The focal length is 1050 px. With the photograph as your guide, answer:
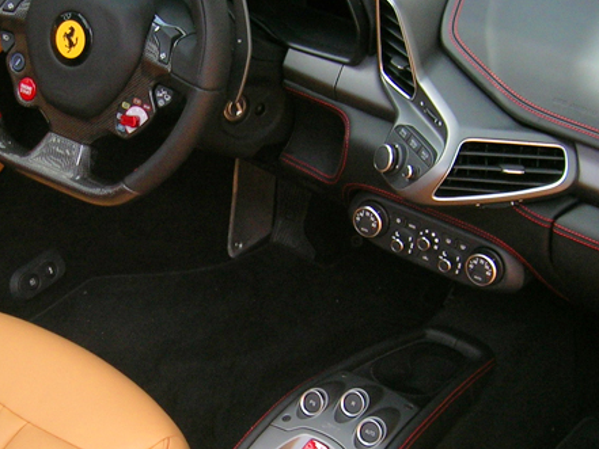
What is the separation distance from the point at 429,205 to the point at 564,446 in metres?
0.70

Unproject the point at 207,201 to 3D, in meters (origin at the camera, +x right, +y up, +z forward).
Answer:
(-0.20, 0.05, 2.26)

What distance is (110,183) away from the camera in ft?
5.25

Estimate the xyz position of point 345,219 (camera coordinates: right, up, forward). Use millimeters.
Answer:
(93, 10, 2186)

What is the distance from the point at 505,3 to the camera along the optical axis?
4.91 ft

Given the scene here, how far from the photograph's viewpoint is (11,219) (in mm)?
2149

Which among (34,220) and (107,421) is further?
(34,220)

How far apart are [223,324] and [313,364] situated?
0.68 feet

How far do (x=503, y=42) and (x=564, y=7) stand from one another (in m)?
0.09

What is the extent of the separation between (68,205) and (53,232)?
71 millimetres

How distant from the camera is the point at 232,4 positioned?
4.93ft

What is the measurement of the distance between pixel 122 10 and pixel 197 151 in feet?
2.21

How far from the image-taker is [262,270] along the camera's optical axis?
2.25 metres

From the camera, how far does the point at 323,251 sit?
7.28 feet

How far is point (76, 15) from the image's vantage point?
154 cm

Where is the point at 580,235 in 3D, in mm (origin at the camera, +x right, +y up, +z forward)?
(390, -17, 1524)

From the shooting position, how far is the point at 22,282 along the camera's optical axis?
6.96ft

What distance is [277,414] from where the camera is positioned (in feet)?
5.42

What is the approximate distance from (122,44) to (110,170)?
1.49ft

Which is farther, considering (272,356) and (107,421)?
(272,356)

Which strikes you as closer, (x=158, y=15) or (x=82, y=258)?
(x=158, y=15)
